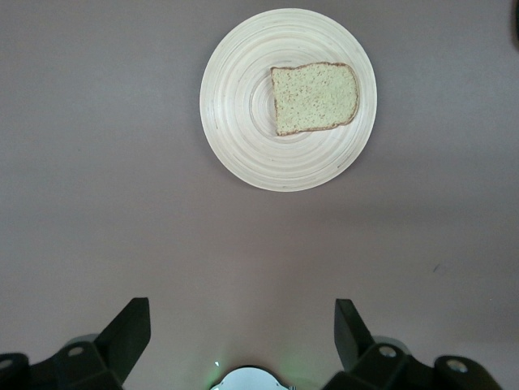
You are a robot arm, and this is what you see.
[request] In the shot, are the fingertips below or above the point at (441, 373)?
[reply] above
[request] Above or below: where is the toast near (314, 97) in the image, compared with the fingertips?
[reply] above
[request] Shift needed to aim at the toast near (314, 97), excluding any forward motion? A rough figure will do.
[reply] 98 mm right and 199 mm up
